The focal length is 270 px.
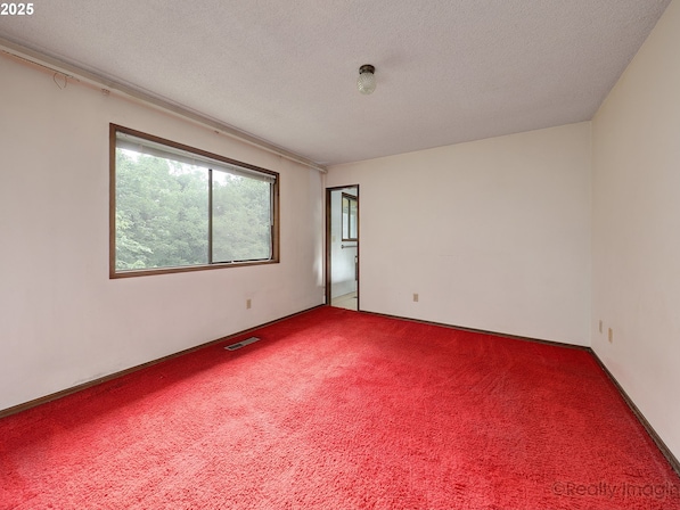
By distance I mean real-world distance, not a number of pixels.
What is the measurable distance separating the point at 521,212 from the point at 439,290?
1441mm

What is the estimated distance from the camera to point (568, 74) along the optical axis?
2101 mm

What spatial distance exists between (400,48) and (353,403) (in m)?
2.54

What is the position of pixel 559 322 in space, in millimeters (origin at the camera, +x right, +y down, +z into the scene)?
(2555, 784, 3072)

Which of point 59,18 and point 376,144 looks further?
point 376,144

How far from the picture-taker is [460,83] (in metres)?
2.25

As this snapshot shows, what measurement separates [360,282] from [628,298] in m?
3.17

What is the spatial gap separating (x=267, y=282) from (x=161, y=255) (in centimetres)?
140

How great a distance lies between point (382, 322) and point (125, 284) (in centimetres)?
308

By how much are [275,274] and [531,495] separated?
343 cm

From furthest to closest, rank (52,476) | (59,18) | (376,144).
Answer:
(376,144) → (59,18) → (52,476)

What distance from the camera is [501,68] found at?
2051 mm

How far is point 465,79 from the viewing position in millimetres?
2185

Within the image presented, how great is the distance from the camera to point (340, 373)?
2452 mm

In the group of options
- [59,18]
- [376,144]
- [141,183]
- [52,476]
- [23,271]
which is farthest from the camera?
[376,144]

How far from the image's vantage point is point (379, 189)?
172 inches

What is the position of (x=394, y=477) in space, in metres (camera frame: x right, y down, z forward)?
(0.28, 1.11, 1.35)

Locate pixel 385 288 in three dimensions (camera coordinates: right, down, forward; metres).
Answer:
(0.74, 0.54, 4.35)

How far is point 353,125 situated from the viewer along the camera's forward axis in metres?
3.13

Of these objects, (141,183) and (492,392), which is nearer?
(492,392)

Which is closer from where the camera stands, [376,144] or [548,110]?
[548,110]

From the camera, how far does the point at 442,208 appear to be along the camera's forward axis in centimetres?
382

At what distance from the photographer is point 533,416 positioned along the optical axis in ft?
5.97
